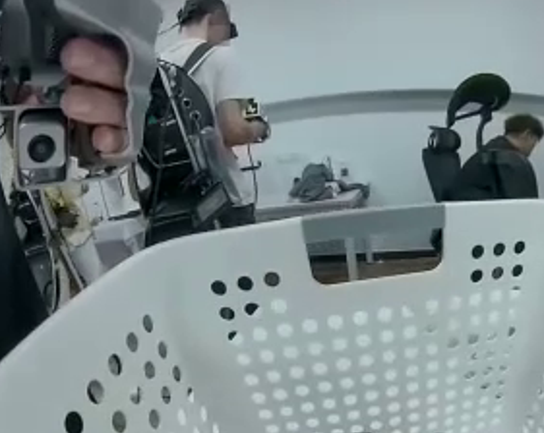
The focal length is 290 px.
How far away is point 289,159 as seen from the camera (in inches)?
105.77

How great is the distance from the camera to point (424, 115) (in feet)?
7.100

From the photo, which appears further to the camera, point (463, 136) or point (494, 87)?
point (463, 136)

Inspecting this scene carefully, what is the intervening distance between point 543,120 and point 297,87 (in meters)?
2.065

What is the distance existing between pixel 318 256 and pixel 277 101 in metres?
1.438

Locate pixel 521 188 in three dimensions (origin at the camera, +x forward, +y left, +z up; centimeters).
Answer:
(57.1, -60.9, 11.0)

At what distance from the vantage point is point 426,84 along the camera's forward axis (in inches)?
81.48

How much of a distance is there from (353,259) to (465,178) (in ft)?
2.886

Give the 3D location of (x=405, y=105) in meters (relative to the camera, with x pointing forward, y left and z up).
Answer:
(2.210, -0.988, 0.949)

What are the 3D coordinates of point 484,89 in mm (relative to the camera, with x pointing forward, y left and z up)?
(592, -480, 351)

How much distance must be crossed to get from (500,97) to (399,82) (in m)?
1.767

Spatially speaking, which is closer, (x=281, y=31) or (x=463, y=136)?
(x=463, y=136)

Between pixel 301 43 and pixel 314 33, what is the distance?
0.130m

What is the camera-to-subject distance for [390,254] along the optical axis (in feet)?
8.491

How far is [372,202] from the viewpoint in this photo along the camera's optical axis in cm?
249.2

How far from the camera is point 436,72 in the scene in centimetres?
201.9

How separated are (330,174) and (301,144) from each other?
2.702ft

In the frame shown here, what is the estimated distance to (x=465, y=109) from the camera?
2.407ft

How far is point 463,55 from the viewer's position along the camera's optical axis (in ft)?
6.254

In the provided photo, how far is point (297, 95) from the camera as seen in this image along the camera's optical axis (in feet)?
8.171
